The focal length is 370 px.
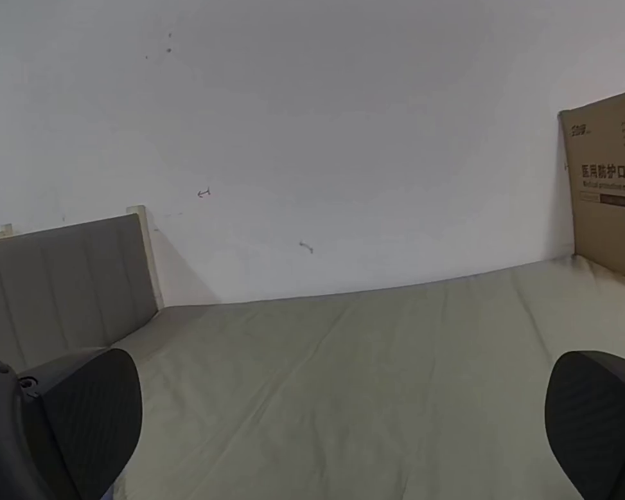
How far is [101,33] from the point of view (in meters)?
1.178

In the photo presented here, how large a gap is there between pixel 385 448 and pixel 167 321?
2.942 feet

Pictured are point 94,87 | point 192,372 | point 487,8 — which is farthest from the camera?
point 94,87

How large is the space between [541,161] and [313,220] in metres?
0.792

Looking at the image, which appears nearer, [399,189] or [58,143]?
[399,189]

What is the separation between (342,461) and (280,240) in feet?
2.764

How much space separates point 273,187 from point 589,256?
1.080 m

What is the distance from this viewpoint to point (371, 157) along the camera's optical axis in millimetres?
1113

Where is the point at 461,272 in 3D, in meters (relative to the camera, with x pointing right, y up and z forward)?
(0.488, -0.086, 1.143)

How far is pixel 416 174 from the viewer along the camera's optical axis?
3.614 ft

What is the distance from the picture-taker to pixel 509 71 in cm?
97.3

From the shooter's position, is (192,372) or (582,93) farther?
(582,93)

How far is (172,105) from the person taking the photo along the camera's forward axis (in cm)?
118.7

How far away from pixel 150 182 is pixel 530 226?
135.1cm

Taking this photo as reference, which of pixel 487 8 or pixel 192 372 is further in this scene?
pixel 487 8

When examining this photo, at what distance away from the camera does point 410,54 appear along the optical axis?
1.019 m

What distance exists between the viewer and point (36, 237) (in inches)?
30.33

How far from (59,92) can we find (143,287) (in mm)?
951

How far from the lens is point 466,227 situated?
111.0cm

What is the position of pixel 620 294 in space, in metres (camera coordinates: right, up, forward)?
(0.729, -0.149, 0.673)

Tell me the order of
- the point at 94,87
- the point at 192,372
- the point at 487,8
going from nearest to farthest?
the point at 192,372
the point at 487,8
the point at 94,87

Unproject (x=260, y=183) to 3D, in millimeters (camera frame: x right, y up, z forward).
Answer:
(-175, 217, 1191)

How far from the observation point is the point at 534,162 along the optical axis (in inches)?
40.46
